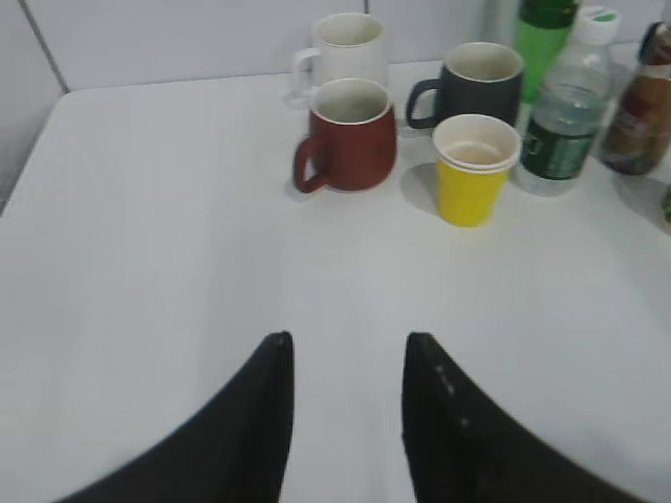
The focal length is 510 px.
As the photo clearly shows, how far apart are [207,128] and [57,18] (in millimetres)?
211

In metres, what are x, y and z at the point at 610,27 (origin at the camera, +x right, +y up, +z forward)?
(0.214, 0.161, 0.405)

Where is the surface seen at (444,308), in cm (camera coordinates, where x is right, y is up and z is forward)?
(8.7, -5.9, 41.3)

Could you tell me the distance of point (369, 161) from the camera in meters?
0.483

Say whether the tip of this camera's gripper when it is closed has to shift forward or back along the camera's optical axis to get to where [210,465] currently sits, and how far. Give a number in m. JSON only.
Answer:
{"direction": "back", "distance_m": 0.051}

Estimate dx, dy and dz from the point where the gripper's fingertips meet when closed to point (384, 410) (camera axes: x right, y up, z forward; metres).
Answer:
(0.031, -0.086, 0.237)

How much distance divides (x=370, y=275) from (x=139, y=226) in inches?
8.79

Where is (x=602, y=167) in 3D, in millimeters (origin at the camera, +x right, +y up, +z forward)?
(268, 68, 523)

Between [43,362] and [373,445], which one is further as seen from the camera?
[43,362]

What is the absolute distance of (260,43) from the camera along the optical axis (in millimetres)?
642

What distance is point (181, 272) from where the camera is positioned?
17.60 inches

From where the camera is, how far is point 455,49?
537 mm

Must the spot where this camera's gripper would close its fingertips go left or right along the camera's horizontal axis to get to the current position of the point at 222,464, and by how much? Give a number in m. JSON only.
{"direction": "left", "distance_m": 0.018}

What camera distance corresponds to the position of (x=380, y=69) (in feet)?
1.906

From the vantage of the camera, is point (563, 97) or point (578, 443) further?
point (563, 97)

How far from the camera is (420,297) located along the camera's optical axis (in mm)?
421

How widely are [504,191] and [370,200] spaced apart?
5.16 inches

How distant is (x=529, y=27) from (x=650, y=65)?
5.35 inches

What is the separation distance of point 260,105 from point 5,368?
0.379 meters

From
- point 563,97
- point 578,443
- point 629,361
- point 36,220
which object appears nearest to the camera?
point 578,443

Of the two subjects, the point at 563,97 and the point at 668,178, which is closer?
the point at 563,97

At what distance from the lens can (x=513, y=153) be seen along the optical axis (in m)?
0.432

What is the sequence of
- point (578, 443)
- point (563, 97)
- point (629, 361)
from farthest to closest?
point (563, 97), point (629, 361), point (578, 443)

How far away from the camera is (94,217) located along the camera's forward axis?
0.498 m

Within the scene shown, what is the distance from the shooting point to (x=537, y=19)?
0.541 metres

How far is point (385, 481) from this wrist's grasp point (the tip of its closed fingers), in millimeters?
240

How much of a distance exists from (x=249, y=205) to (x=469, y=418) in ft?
1.433
